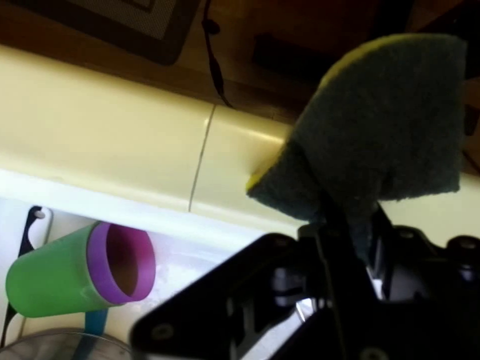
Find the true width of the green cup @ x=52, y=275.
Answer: ~6.9 cm.
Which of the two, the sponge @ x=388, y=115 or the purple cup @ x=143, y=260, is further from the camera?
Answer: The purple cup.
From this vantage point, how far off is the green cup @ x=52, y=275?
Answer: ~29.7 cm.
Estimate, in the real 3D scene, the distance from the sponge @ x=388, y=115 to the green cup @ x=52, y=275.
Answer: ~29.7 cm.
